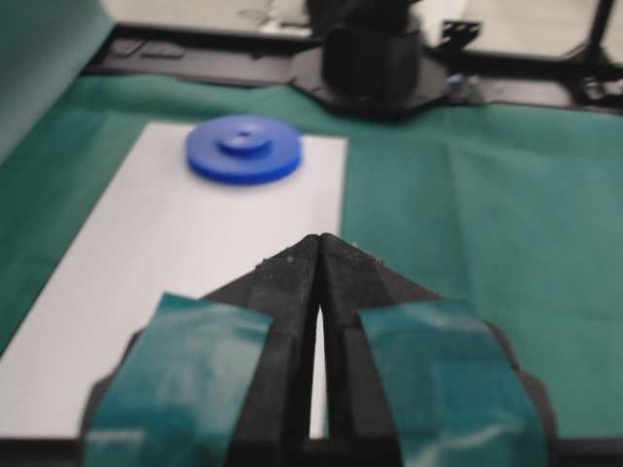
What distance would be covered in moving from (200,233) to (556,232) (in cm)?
31.6

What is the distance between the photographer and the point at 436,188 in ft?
1.989

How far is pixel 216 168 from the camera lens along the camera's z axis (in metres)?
0.592

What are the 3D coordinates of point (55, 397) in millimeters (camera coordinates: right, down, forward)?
(-151, 104, 382)

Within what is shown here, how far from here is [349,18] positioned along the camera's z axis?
2.353ft

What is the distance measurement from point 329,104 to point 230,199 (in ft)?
0.709

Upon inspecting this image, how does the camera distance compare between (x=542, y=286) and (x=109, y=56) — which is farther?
(x=109, y=56)

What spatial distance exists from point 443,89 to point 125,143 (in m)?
0.385

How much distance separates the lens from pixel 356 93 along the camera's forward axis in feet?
2.433

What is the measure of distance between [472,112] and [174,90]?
1.176 feet

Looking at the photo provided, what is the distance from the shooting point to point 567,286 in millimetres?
494

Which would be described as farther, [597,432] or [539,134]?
[539,134]

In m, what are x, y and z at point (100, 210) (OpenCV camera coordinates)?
(-0.178, -0.017, 0.550)

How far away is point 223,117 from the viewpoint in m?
0.717

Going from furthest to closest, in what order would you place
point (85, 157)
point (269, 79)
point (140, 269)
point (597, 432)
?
point (269, 79) > point (85, 157) > point (140, 269) > point (597, 432)

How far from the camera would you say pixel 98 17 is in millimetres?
884

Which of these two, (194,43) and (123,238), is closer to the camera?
(123,238)

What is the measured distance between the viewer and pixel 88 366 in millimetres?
404

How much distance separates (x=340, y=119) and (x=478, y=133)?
159 mm

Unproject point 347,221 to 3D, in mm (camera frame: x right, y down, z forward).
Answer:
(41, -7, 552)

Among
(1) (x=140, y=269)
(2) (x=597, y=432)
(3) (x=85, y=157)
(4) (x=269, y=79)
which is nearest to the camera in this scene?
(2) (x=597, y=432)

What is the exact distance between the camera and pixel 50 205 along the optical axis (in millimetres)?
555

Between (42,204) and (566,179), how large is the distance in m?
0.512
